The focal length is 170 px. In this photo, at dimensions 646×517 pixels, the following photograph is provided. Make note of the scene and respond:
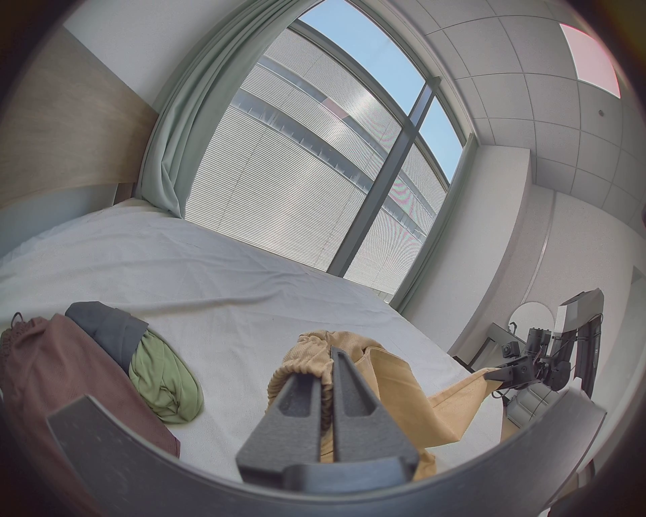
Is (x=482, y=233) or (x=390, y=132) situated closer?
(x=390, y=132)

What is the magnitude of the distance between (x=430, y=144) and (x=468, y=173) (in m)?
0.791

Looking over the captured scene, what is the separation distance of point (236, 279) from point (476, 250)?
7.351 ft

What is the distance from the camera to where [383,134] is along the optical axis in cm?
133.6

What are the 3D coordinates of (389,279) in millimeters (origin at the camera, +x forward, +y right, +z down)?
(1909, 762, 237)

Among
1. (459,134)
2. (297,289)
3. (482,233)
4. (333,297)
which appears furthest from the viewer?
(459,134)

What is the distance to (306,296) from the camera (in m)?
0.785

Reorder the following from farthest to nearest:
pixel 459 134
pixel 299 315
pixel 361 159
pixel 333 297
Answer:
pixel 459 134, pixel 361 159, pixel 333 297, pixel 299 315

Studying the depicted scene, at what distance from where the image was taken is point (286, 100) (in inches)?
34.72

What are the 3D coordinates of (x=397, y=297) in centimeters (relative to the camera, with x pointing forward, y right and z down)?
(195.0, 89.8, 45.6)

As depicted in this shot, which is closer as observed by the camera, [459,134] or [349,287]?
[349,287]

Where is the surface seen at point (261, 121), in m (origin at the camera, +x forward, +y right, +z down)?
(0.877, -0.377, -0.856)

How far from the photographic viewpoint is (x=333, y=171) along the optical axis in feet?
4.124

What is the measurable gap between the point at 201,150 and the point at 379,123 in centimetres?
143.0

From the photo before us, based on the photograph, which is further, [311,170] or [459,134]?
[459,134]

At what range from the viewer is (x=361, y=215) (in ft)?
4.932

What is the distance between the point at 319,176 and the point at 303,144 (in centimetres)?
25.6

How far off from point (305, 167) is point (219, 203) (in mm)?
628

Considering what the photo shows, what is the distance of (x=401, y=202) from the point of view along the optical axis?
1603 millimetres

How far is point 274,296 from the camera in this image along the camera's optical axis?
63.0 centimetres

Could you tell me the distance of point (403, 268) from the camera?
6.435 feet

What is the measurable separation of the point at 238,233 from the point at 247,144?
57.6cm

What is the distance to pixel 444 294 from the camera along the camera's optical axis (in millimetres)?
1700
